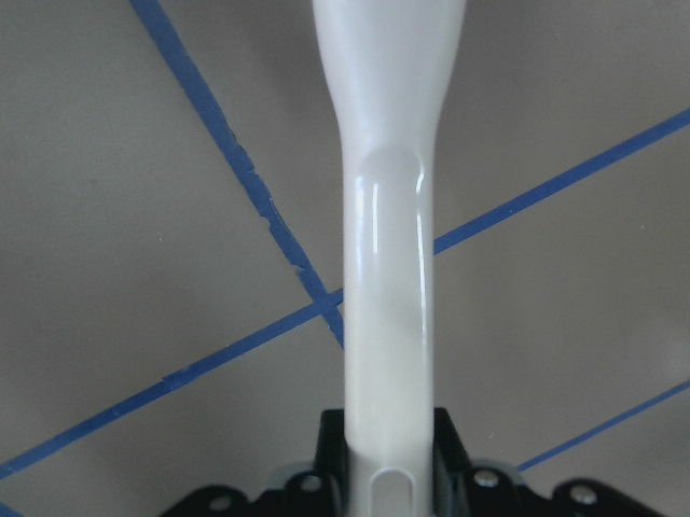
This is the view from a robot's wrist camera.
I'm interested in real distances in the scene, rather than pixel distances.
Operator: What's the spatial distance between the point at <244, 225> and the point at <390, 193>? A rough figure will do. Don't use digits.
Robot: one hundred forty-four millimetres
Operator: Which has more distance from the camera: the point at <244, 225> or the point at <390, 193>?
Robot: the point at <244, 225>
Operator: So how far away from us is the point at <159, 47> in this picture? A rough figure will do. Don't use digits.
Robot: two hundred five millimetres
